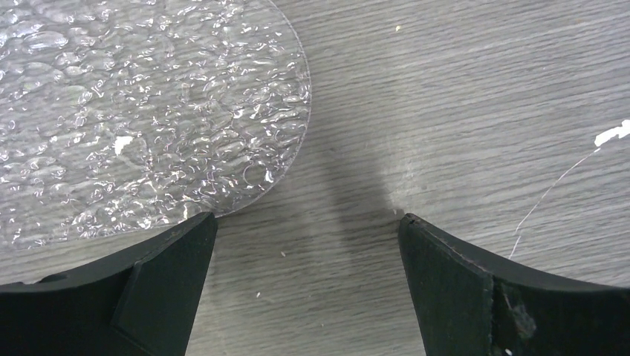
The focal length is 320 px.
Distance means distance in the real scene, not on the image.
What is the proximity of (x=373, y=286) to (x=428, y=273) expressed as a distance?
0.05 metres

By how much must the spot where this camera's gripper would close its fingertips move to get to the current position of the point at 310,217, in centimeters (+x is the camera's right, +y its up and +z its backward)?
(0.3, 0.1, -0.4)

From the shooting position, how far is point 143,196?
15.3 centimetres

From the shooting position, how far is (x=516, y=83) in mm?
148

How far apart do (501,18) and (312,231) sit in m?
0.13

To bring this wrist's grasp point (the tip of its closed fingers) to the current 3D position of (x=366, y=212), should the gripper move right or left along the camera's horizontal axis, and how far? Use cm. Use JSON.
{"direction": "right", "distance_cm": 2.9}

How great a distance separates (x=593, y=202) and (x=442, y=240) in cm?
10.1

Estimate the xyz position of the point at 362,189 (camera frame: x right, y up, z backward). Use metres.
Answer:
(0.024, -0.003, -0.152)

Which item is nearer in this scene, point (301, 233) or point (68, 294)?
point (68, 294)

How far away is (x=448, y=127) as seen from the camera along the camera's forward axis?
0.15 metres

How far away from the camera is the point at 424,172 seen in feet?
0.50

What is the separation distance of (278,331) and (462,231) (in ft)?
0.33

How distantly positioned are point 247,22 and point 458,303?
0.467ft

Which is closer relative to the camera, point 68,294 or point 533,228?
point 68,294

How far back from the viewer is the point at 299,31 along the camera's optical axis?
148 millimetres

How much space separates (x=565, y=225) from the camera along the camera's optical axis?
15.2cm

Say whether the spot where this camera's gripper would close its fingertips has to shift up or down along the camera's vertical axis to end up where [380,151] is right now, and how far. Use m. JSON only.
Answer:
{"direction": "up", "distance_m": 0.032}

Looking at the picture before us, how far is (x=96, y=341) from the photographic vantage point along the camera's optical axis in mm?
68

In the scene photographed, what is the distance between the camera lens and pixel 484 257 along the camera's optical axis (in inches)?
3.59

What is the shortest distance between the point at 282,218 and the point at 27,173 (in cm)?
12.5

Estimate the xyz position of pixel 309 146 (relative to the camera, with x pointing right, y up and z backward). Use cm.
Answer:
(-0.1, 1.7, -15.1)

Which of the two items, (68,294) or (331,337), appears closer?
(68,294)

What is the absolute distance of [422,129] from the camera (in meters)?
0.15

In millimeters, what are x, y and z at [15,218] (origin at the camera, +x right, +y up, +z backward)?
(-144, -18, -155)

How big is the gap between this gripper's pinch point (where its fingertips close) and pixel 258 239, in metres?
0.02
